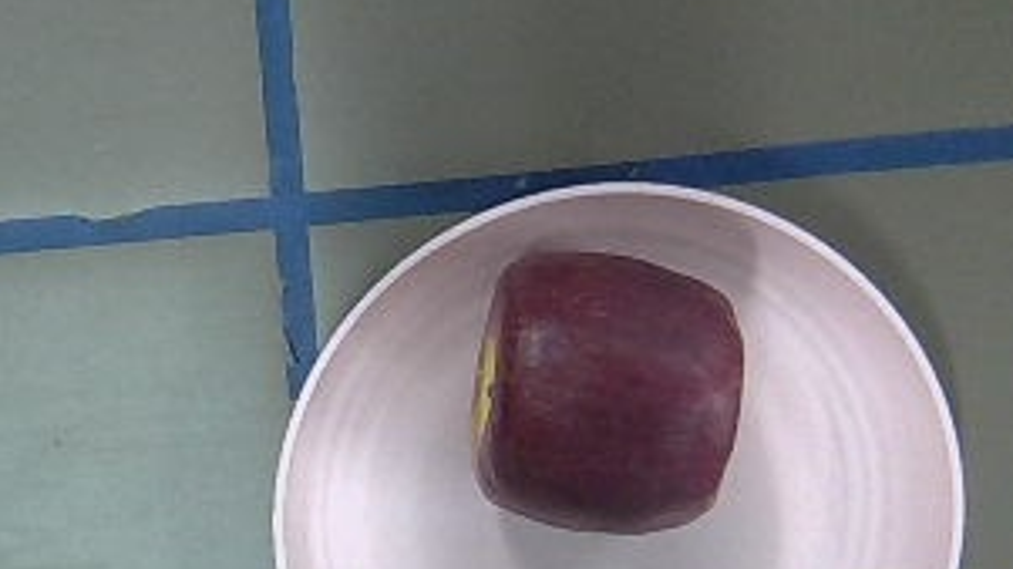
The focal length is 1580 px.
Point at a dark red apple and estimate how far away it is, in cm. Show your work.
Pixel: (610, 351)
Edge pixels: (589, 528), (627, 258)
Size in pixels = √((627 - 589)² + (528 - 258)²) = 273 px
Actual size ≈ 7.1 cm
Distance = focal length · actual size / size in pixels = 1580 · 7.1 / 273 = 41.1 cm
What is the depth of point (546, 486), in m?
0.409
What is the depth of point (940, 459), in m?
0.447
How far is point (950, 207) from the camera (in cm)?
45.7
